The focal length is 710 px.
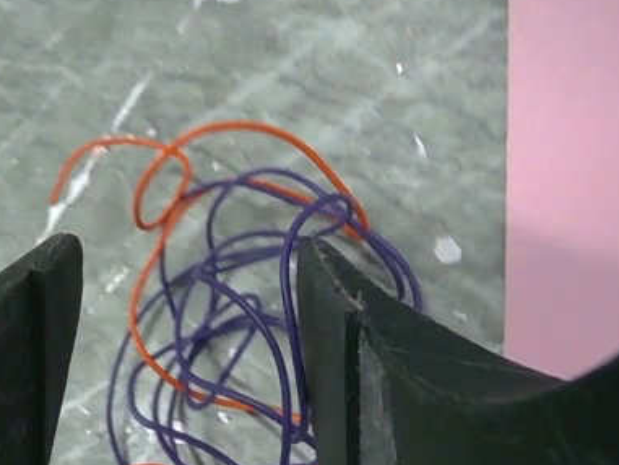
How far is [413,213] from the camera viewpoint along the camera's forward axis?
20.0cm

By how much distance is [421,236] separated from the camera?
0.198 meters

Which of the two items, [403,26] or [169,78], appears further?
[169,78]

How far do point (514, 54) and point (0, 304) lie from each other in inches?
5.95

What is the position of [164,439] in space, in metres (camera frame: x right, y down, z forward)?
(-0.044, 0.062, 0.214)

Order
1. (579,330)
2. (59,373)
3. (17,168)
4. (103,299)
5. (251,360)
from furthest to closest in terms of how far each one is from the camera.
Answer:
(17,168), (103,299), (251,360), (579,330), (59,373)

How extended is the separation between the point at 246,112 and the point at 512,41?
8.1 cm

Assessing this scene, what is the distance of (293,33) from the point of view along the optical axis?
0.221m

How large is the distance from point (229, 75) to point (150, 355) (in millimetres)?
92

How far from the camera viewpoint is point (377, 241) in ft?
0.661

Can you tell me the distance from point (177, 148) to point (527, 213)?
0.109 m

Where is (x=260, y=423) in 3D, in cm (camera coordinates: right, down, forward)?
(-1.5, 5.4, 20.5)

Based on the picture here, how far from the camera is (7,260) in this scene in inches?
9.70

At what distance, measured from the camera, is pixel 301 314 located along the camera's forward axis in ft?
0.467

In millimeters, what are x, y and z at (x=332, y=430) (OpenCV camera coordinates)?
(3, 29, 110)

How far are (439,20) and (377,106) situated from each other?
30 mm

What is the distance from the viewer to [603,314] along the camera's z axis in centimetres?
17.9

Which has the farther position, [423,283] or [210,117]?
[210,117]

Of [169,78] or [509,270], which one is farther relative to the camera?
[169,78]

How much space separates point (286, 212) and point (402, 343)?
0.125m

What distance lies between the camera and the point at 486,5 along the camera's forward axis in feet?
0.662

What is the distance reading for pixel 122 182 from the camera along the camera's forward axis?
23.5 centimetres

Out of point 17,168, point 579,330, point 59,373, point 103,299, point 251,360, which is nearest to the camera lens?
point 59,373
